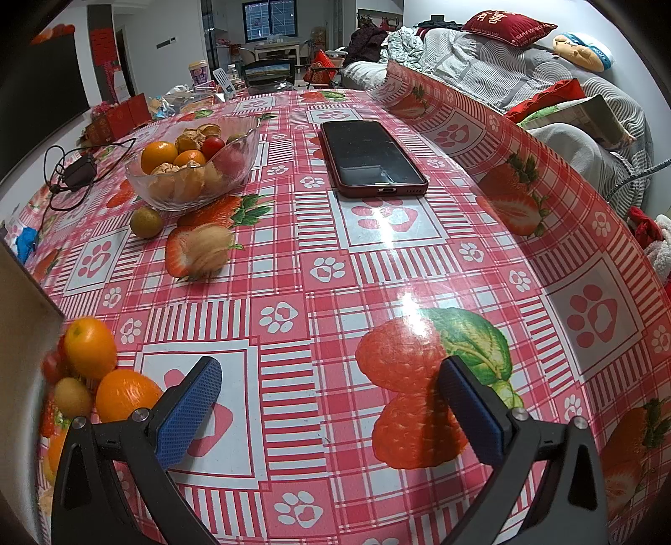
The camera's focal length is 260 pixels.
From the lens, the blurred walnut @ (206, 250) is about 135 mm away.
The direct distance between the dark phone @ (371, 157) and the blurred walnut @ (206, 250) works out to 164 mm.
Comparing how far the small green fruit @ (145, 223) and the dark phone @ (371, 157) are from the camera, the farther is the dark phone.
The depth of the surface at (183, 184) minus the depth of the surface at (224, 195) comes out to -38 mm.
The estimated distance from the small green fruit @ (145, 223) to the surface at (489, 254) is 254 mm.
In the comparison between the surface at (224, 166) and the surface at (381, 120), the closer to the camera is the surface at (224, 166).
